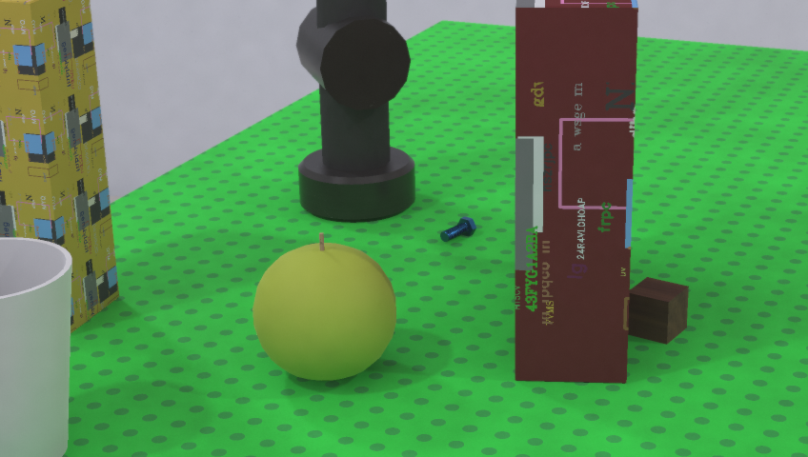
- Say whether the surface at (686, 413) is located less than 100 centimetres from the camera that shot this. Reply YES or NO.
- YES.
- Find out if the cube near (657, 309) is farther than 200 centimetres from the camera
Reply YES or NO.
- NO.
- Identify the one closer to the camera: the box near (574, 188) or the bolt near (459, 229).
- The box.
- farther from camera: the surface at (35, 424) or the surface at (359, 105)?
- The surface at (359, 105).
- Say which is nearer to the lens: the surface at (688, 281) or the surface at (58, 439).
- The surface at (58, 439).
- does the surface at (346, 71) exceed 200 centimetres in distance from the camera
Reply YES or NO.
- NO.
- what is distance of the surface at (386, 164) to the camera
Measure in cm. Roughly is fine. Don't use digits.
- One hundred thirteen centimetres.
